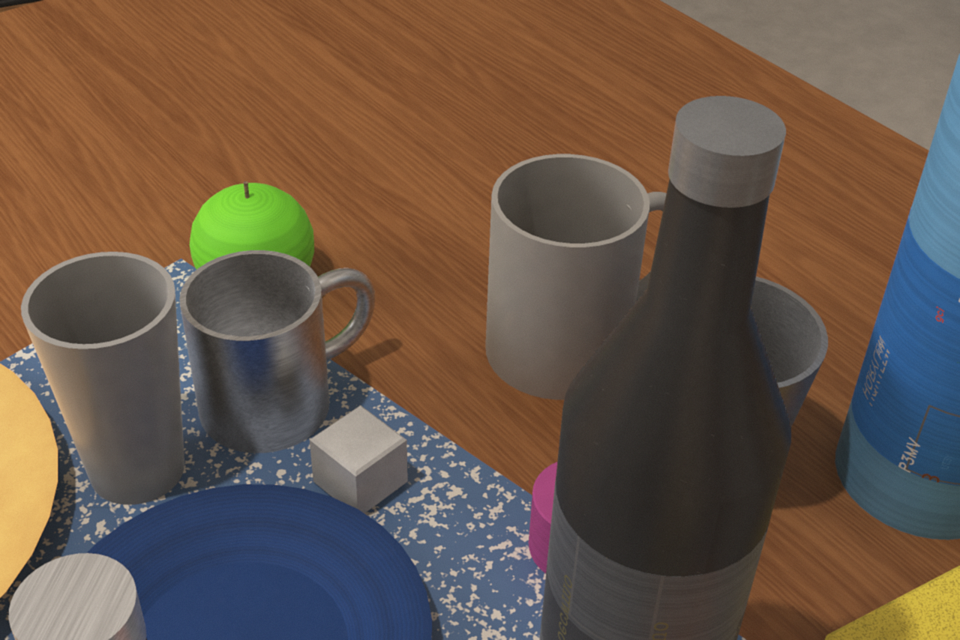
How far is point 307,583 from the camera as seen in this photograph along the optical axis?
1.939ft

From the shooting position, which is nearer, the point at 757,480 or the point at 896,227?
the point at 757,480

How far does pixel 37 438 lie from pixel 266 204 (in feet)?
0.584

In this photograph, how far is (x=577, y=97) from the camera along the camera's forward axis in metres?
0.927

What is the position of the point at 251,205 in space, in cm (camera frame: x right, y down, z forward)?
(-12.7, -6.4, 70.8)

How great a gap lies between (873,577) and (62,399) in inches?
15.35

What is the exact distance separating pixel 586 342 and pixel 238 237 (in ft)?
0.657

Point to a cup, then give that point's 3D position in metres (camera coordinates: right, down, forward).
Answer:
(116,377), at (-0.161, 0.025, 0.562)

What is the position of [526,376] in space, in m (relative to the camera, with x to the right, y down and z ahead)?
(0.025, 0.031, 0.687)

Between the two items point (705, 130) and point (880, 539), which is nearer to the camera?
point (705, 130)

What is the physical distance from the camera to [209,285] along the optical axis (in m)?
0.652

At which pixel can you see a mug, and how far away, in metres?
(559, 280), 0.637 metres

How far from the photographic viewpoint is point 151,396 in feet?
1.910

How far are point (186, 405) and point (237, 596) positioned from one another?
13.4cm

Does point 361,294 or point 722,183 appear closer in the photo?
point 722,183

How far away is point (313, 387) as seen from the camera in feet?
2.127

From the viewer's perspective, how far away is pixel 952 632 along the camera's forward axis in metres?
0.552

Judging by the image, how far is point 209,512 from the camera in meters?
0.608

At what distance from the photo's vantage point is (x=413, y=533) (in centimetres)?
62.0
